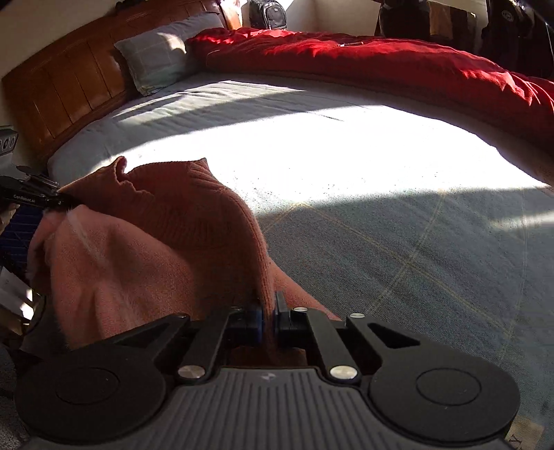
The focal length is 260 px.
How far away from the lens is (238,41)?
1.025 meters

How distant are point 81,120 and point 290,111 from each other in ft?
3.778

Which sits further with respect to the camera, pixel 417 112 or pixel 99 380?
pixel 417 112

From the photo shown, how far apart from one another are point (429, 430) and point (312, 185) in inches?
14.08

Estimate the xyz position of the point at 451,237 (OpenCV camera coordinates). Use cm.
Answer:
(23.2, -0.1, 26.9)

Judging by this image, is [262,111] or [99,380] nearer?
[99,380]

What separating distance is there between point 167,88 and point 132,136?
0.603 metres

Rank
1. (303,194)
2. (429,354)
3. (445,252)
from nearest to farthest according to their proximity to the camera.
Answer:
(429,354), (445,252), (303,194)

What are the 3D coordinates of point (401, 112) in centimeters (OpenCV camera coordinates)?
(31.4, -29.7, 49.9)

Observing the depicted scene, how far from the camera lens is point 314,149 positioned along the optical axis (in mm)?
436

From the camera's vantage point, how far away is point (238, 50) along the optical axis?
918 millimetres

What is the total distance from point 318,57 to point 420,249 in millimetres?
733

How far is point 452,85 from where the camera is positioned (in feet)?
1.482

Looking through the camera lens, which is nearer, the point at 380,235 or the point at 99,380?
the point at 99,380

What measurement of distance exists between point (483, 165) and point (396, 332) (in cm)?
48.3

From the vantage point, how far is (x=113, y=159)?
1.928ft

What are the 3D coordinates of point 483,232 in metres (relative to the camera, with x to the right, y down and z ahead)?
(0.296, -0.008, 0.264)

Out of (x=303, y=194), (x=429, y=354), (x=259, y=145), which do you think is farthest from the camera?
(x=259, y=145)

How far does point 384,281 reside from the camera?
0.825 feet

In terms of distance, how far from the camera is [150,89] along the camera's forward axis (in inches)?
42.04

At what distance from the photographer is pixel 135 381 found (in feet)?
0.162

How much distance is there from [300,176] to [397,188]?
149mm

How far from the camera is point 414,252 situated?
266 millimetres
